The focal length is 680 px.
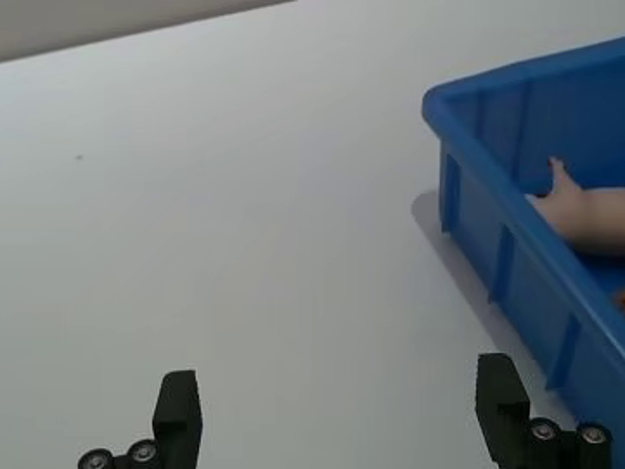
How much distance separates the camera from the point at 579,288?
213mm

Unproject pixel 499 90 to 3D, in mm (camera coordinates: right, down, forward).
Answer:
(79, -61, 286)

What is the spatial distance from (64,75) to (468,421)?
31.3 cm

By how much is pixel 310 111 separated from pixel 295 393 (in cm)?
17.5

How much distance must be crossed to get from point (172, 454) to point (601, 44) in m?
0.254

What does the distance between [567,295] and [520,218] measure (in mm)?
30

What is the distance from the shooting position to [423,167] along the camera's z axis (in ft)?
1.181

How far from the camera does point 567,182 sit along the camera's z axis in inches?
11.63

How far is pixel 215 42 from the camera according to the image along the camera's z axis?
0.442 metres

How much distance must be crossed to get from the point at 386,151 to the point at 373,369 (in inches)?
5.17

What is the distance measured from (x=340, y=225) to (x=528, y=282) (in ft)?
0.340

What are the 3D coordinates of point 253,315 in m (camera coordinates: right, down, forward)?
(-0.025, 0.034, 0.298)

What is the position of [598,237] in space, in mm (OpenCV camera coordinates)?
(116, 1, 279)

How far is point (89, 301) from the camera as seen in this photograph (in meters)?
0.299

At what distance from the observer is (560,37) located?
1.423 feet

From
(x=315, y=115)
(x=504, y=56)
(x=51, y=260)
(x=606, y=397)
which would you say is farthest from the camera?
(x=504, y=56)

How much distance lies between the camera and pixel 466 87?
0.923 feet

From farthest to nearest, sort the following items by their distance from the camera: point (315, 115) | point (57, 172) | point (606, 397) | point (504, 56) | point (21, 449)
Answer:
point (504, 56) > point (315, 115) > point (57, 172) > point (21, 449) > point (606, 397)

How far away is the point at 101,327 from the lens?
29.1 centimetres

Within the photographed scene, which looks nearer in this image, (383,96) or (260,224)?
(260,224)

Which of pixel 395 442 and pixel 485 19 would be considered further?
pixel 485 19

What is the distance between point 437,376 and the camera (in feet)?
0.919

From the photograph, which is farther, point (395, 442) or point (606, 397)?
point (395, 442)
